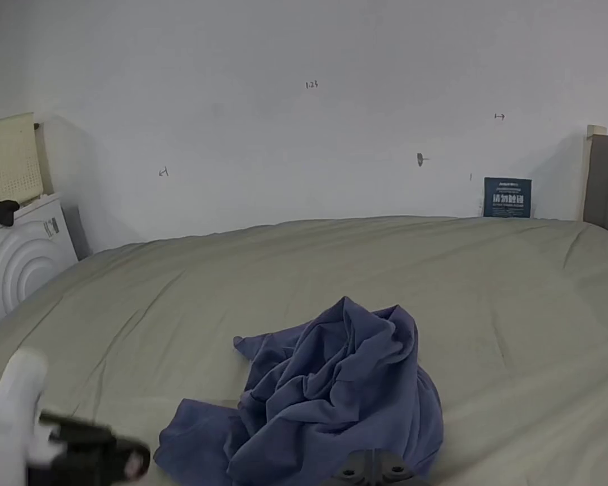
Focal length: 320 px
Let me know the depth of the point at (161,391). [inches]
14.6 inches.
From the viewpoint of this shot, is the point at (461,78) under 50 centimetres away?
No.
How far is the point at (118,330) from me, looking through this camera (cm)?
56.0 centimetres.
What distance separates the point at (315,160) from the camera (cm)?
109.9 centimetres.
